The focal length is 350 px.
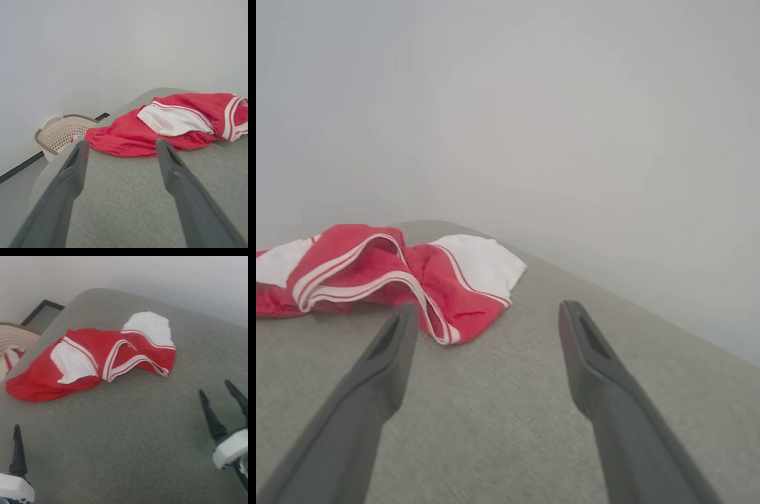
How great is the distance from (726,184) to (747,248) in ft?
0.246

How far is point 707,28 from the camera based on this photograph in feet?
1.218

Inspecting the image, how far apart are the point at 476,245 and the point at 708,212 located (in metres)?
0.275

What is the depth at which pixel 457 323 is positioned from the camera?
0.980 ft

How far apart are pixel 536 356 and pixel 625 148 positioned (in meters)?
0.314

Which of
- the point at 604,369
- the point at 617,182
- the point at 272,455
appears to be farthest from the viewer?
the point at 617,182

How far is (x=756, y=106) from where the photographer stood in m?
0.365

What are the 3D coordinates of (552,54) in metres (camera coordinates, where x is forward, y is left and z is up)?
(0.495, -0.063, 0.279)

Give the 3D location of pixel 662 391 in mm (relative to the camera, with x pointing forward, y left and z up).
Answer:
(278, -120, -109)

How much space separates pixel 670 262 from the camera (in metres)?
0.470

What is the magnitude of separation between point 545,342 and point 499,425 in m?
0.094

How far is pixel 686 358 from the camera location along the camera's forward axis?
1.043 ft

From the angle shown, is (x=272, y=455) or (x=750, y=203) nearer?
(x=272, y=455)

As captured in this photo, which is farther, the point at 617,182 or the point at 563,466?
the point at 617,182

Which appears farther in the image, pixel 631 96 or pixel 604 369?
pixel 631 96

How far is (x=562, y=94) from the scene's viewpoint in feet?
1.660

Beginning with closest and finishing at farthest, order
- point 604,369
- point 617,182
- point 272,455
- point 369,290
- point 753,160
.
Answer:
point 604,369
point 272,455
point 369,290
point 753,160
point 617,182

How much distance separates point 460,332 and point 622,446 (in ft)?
0.786

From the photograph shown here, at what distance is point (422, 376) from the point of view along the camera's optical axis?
259 mm

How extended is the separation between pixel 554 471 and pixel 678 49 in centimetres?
43.2

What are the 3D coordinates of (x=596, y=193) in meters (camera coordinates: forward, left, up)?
(0.517, -0.128, 0.084)

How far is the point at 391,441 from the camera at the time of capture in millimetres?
213

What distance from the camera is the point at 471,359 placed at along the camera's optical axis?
279 mm
